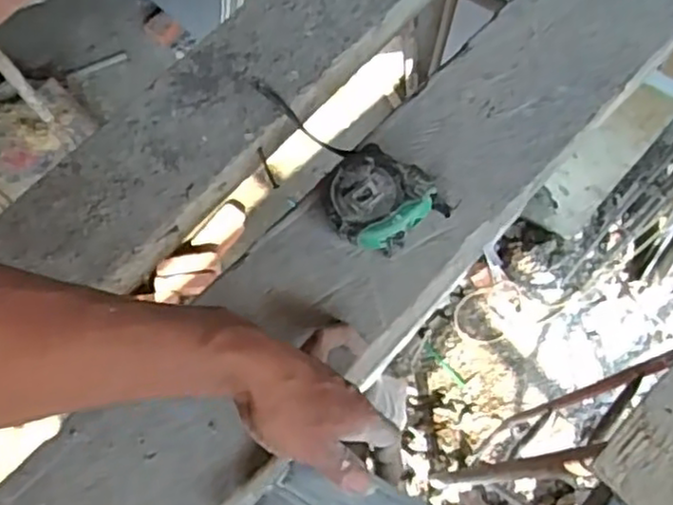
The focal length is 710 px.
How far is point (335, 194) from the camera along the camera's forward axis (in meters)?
0.512

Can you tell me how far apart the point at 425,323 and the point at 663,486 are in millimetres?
2152

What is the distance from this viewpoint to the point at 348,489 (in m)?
0.442

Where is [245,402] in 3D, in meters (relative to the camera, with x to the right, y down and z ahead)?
(-0.050, 0.082, 0.393)

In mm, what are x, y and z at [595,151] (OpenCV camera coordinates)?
(763, -298, 2104)

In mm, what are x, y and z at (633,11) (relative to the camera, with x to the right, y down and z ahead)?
(247, -200, 593)

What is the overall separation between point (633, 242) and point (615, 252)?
7.1 cm

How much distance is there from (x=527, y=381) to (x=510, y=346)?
5.39 inches

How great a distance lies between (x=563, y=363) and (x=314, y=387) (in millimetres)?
2341

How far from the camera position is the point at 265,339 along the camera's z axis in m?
0.393

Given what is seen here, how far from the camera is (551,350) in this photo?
259.2 centimetres

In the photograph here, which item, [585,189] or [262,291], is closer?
[262,291]

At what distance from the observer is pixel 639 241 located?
247.7 cm

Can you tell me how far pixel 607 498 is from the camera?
49.7 centimetres

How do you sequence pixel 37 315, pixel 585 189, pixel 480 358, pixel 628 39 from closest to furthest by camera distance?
pixel 37 315 < pixel 628 39 < pixel 585 189 < pixel 480 358

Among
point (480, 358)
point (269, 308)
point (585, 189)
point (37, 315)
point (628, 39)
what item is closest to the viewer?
point (37, 315)

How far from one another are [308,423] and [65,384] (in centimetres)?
13.5

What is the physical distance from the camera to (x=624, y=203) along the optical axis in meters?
2.520

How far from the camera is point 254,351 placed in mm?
382

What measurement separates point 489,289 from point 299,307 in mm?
2182

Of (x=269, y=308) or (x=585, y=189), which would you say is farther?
(x=585, y=189)

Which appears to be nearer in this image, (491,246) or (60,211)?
(60,211)

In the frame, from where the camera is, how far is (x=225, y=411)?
0.486 meters
